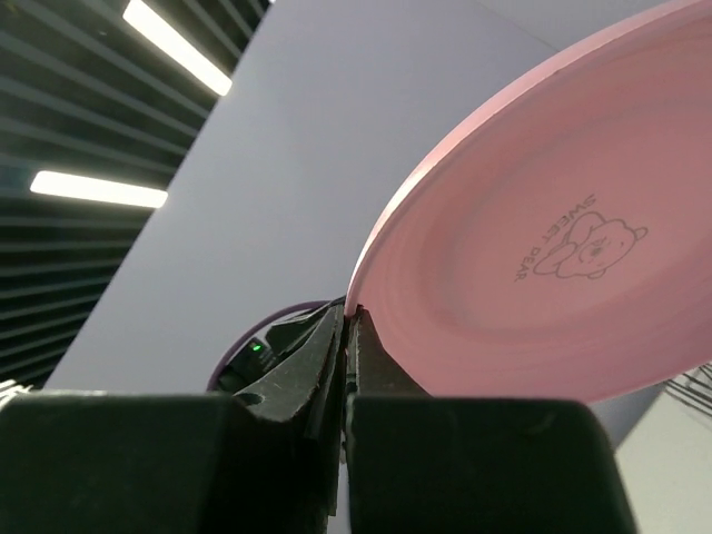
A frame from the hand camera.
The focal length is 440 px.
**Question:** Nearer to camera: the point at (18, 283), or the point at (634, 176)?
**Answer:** the point at (634, 176)

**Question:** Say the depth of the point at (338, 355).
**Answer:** ~10.4 cm

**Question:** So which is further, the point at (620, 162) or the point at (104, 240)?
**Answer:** the point at (104, 240)

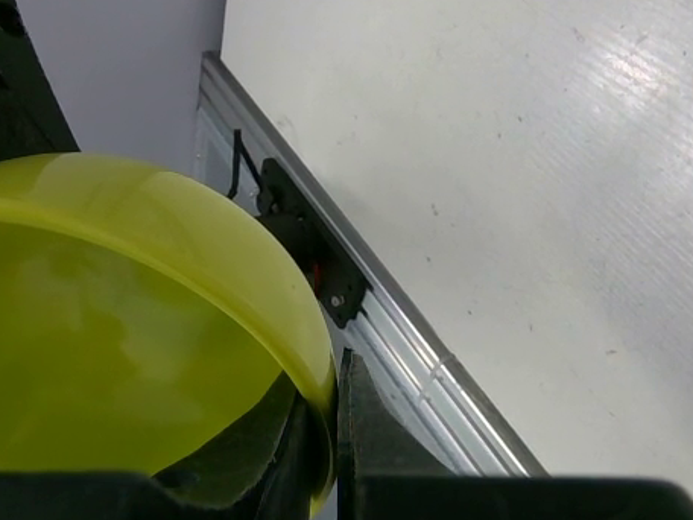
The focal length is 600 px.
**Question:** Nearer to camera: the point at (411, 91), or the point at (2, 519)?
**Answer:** the point at (2, 519)

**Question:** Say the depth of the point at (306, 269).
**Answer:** ~59.3 cm

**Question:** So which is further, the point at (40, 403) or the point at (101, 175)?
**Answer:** the point at (40, 403)

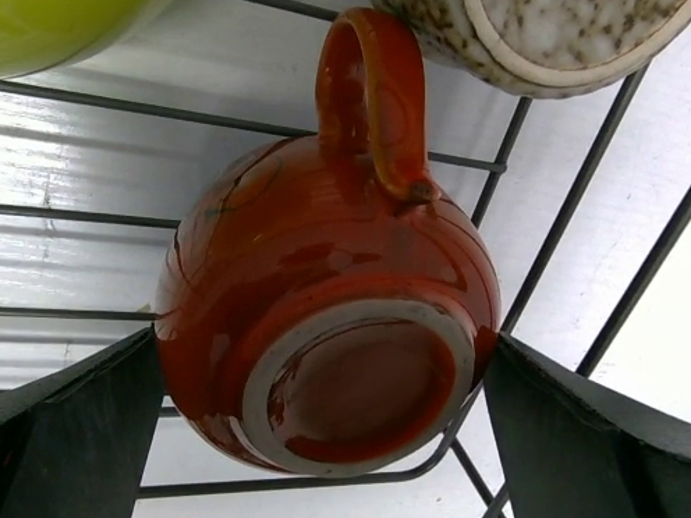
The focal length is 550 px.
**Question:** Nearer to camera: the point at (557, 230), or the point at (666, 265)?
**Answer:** the point at (557, 230)

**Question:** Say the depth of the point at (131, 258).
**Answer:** ~17.3 cm

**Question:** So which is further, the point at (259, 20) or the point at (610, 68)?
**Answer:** the point at (259, 20)

